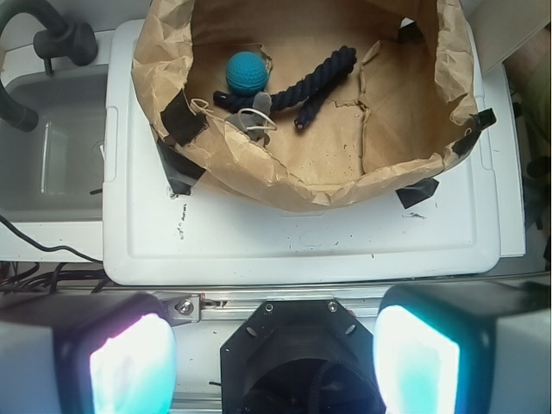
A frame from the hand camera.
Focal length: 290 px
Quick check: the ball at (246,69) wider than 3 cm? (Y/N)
Y.
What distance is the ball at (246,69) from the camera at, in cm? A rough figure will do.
Roughly 27 cm.
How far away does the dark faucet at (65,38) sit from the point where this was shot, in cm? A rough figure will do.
Roughly 29 cm.
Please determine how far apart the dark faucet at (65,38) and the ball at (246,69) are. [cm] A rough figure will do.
Roughly 21 cm.
